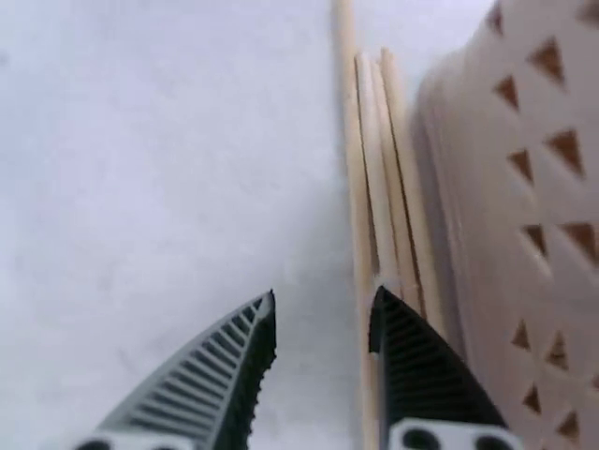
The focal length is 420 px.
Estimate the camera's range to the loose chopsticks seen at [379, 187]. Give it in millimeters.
139
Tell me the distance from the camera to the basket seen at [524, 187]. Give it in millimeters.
91
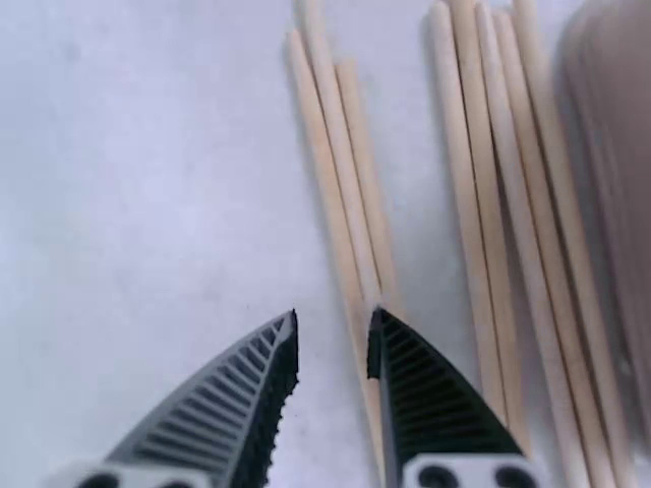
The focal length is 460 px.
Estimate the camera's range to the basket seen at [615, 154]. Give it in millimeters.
116
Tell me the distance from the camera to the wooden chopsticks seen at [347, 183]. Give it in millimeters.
138
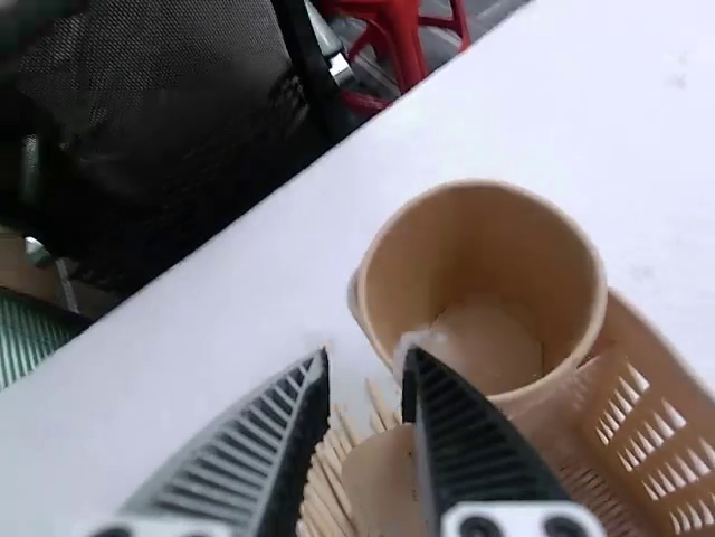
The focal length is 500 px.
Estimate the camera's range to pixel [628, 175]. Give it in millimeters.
364
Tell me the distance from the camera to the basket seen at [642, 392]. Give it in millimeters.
195
